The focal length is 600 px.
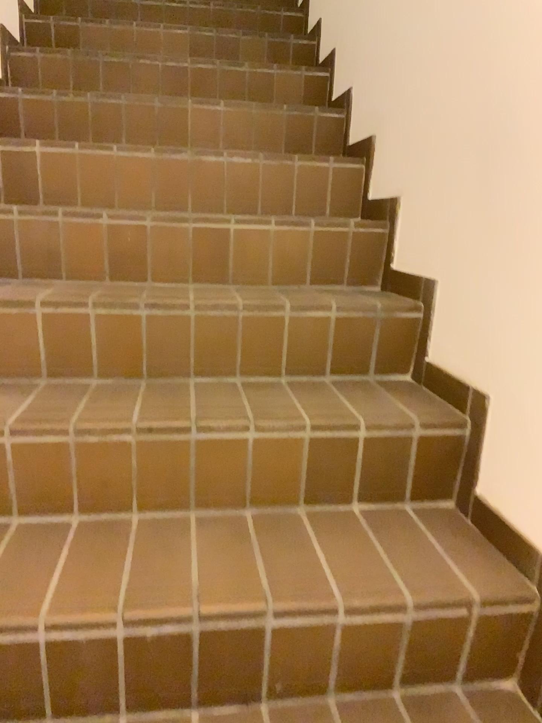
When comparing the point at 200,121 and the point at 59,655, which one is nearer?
the point at 59,655

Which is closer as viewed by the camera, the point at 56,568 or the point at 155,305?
the point at 56,568

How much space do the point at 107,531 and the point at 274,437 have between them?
333 mm

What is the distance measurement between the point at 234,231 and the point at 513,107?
2.40ft

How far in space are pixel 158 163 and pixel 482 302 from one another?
1.13 meters

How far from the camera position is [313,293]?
145cm

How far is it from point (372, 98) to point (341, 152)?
226 mm

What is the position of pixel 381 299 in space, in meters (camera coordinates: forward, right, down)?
(1.43, 0.26, -0.13)

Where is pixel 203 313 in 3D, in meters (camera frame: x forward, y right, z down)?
(1.30, -0.14, -0.09)

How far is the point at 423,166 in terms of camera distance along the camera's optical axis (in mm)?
1410

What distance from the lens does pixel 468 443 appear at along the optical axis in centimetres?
115

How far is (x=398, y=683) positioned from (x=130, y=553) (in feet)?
1.51

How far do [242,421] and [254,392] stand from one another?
6.8 inches

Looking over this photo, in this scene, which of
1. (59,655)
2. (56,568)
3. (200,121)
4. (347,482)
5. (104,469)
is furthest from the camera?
(200,121)

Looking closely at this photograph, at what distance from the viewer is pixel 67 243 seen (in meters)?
1.49

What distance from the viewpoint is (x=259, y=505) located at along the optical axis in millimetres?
1119

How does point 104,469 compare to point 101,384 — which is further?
point 101,384

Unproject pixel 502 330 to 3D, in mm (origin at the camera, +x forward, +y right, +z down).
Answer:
(1056, 407, -40)

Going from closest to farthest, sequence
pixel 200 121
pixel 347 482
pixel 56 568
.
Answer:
pixel 56 568, pixel 347 482, pixel 200 121

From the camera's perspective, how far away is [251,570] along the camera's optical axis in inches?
38.3

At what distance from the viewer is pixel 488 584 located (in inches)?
38.5

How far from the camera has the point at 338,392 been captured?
1.34m

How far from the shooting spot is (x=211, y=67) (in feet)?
7.63
